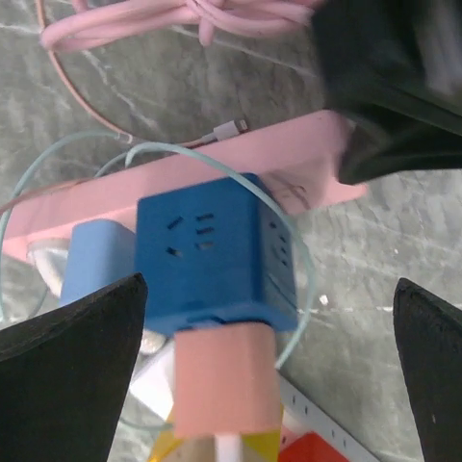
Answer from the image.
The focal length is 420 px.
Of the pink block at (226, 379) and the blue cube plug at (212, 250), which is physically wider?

blue cube plug

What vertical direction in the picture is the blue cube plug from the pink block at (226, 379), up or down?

up

